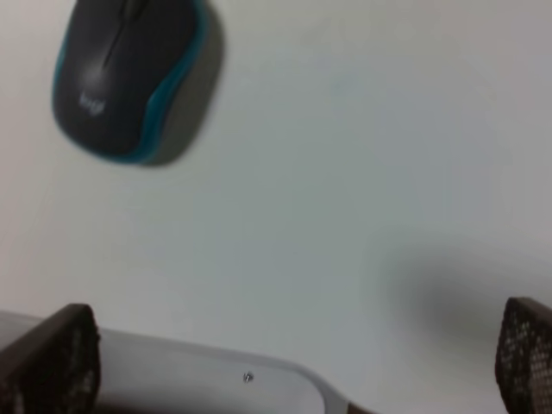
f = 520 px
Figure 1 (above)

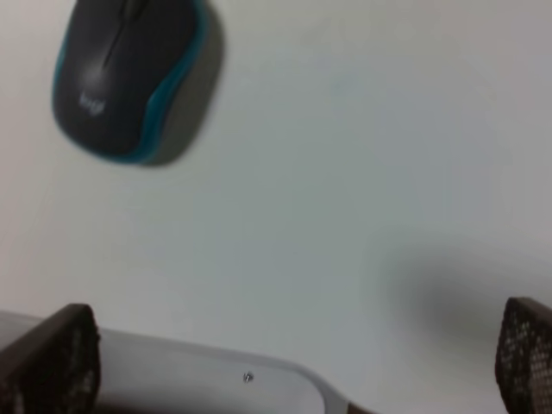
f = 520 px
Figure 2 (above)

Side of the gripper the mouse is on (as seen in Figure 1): left
